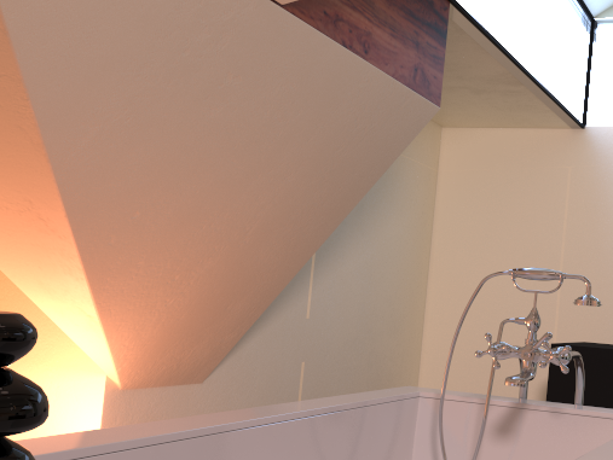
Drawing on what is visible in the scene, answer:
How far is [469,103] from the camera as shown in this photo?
5.33 metres

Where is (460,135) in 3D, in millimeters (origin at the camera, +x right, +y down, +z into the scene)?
(870, -533, 6060)

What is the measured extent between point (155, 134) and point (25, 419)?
141 cm

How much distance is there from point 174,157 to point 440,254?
3.60 meters

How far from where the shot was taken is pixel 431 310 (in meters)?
6.02

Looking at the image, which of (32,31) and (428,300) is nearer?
(32,31)

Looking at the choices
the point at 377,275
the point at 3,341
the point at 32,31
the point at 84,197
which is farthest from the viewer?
the point at 377,275

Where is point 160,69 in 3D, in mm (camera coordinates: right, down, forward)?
(-313, -344, 2313)

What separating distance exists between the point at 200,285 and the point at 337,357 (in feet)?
5.99

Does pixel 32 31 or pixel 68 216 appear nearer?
pixel 32 31

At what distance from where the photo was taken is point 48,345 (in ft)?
11.1

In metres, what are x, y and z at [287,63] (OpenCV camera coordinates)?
(-0.05, -0.41, 2.66)

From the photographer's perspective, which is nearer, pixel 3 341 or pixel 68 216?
pixel 3 341

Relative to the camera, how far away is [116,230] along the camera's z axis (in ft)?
8.71

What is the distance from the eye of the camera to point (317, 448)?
233 cm

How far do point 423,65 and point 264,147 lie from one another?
2.49 ft

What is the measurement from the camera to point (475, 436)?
2881 millimetres

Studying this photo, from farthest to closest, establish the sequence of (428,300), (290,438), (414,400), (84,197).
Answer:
(428,300)
(414,400)
(84,197)
(290,438)

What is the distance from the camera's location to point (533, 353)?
8.79ft

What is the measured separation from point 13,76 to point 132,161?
1.61ft

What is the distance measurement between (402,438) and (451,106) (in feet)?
9.55

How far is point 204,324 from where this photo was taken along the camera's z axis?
11.3 feet

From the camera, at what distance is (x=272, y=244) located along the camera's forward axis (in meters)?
3.38
